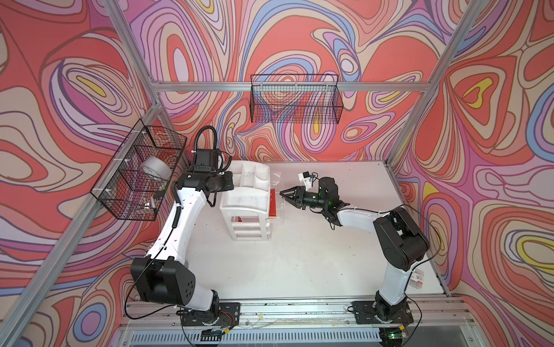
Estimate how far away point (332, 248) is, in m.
0.905
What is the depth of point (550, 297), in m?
0.524
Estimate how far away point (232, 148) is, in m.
1.195
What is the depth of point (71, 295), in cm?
56.4
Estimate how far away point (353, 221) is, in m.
0.650
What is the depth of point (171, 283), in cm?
41.2
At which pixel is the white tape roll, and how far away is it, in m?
(155, 167), 0.749 m
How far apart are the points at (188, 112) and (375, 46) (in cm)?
85.8
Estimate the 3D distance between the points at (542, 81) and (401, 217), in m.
0.494
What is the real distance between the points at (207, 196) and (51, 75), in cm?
47.8
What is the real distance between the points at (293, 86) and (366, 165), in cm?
63.9
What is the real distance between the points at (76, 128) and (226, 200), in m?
0.481
